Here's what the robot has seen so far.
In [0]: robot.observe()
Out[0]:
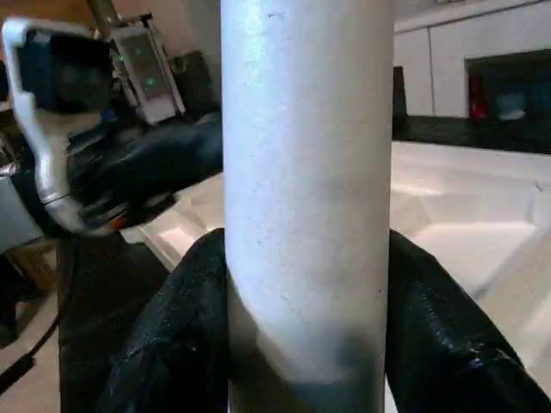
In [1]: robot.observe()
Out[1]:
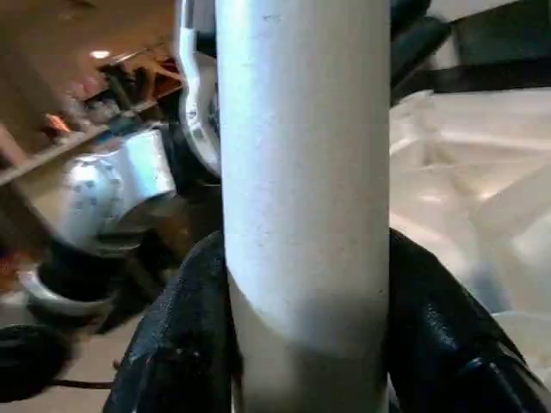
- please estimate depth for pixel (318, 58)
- 6.7 centimeters.
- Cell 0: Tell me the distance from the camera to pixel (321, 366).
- About 7.5 centimeters.
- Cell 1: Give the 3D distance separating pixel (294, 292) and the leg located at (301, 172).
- It comes to 2.6 centimeters.
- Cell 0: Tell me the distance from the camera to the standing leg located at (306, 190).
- I'd estimate 7.1 centimeters.
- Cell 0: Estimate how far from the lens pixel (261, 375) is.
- Pixel (261, 375) sits about 7.7 centimeters away.
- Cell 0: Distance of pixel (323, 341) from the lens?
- I'd estimate 7.4 centimeters.
